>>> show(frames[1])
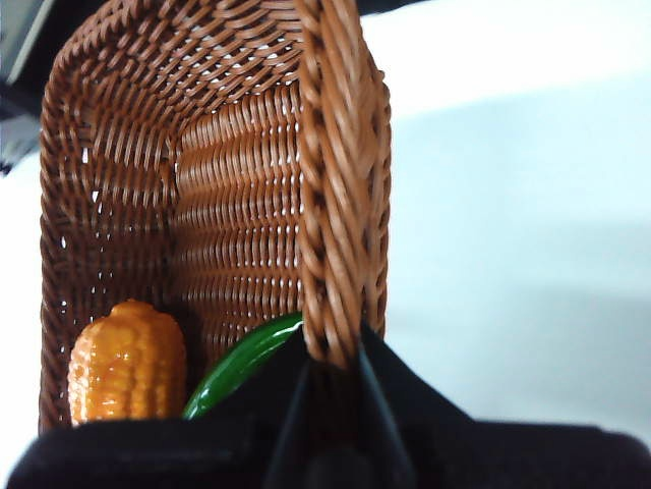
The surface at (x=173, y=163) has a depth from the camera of 26.7 cm.
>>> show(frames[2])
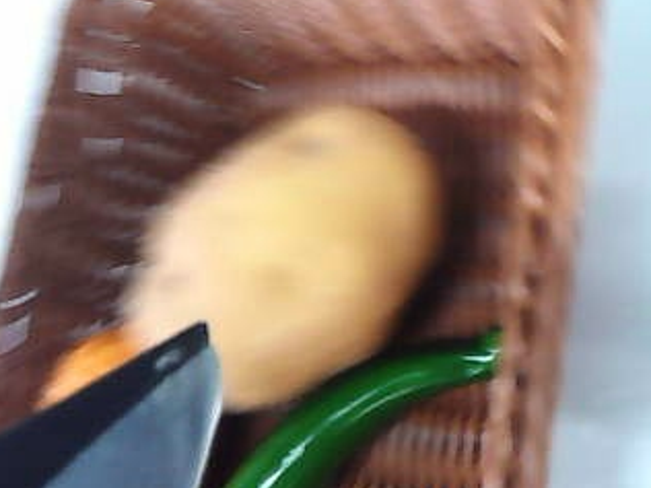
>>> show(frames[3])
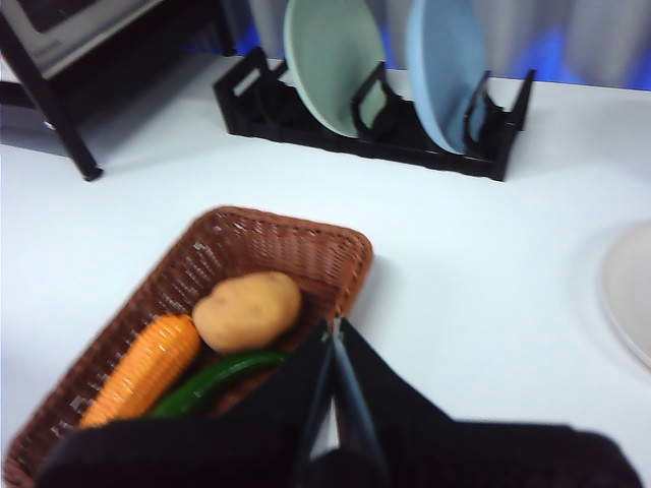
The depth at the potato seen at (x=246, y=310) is 37.5 cm.
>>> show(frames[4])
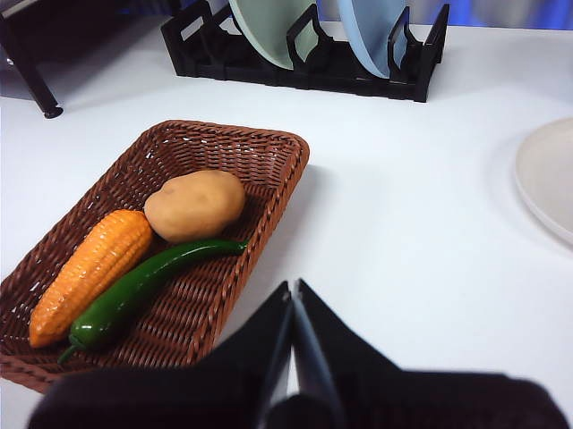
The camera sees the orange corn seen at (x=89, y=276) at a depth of 33.2 cm.
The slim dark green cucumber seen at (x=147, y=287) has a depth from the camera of 33.7 cm.
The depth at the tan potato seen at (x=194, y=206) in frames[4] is 35.5 cm.
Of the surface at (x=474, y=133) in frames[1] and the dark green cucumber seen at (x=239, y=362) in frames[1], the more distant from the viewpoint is the surface at (x=474, y=133) in frames[1].
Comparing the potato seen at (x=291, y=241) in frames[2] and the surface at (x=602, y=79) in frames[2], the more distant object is the surface at (x=602, y=79) in frames[2].
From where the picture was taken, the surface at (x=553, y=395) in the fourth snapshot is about 28.3 cm away.
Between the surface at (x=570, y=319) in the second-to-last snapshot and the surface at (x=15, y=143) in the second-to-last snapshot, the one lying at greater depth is the surface at (x=15, y=143) in the second-to-last snapshot.
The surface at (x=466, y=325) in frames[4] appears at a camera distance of 32.6 cm.
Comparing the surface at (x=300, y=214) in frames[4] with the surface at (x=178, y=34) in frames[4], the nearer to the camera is the surface at (x=300, y=214) in frames[4].
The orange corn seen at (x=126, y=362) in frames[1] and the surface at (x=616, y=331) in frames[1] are 25.8 cm apart.
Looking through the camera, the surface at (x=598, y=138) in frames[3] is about 58.4 cm away.
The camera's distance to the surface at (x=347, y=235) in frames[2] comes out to 24.1 cm.
